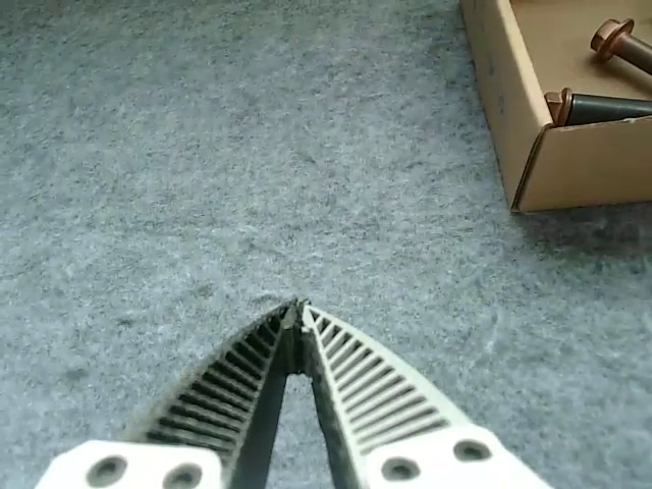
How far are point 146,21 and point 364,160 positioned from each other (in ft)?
0.658

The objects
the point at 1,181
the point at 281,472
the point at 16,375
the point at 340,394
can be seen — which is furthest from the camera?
the point at 1,181

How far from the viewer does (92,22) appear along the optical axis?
0.325 m

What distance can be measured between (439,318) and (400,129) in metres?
0.100

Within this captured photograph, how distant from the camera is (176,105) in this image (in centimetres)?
26.6

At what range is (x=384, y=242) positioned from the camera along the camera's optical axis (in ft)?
0.652

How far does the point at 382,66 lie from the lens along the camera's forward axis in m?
0.254

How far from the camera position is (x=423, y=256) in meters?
0.193

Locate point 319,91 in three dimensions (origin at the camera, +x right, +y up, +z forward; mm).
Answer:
(-3, 85, 253)

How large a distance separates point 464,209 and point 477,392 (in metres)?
0.078

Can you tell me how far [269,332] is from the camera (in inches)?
4.60

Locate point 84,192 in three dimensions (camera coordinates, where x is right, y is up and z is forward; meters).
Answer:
(-0.128, 0.028, 0.244)

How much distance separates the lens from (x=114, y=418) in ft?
0.591

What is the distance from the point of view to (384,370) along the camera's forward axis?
0.329ft

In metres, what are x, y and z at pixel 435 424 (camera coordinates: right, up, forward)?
(0.020, -0.033, 0.085)

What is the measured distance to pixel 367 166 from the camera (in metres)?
0.221

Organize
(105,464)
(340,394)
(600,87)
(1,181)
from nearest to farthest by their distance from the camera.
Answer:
(105,464) → (340,394) → (600,87) → (1,181)

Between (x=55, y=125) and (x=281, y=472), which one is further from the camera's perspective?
(x=55, y=125)

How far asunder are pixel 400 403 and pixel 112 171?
216mm

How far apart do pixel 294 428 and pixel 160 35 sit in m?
0.265

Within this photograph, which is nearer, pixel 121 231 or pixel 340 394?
pixel 340 394

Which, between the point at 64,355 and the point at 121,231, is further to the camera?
the point at 121,231

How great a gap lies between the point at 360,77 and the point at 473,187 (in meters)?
0.094
